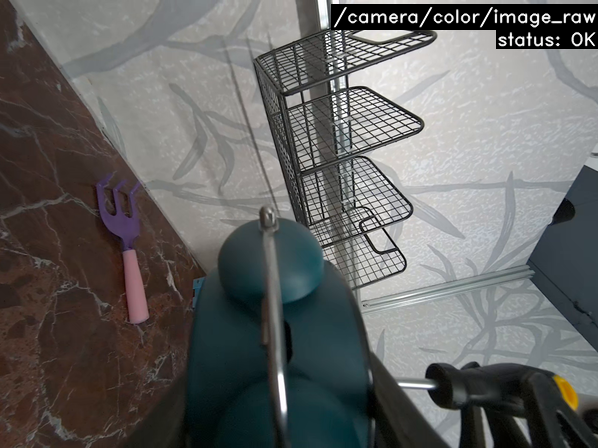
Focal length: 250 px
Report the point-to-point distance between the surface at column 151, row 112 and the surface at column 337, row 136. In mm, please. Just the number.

328

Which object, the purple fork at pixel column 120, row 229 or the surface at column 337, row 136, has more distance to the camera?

surface at column 337, row 136

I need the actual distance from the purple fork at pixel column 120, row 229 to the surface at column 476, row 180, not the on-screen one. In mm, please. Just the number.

742

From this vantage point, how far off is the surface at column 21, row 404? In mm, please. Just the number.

213

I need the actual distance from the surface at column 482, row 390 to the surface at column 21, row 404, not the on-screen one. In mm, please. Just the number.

365

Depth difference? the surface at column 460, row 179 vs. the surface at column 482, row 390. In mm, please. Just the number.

473

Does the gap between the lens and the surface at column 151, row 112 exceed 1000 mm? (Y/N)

N

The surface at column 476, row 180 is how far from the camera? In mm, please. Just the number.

620

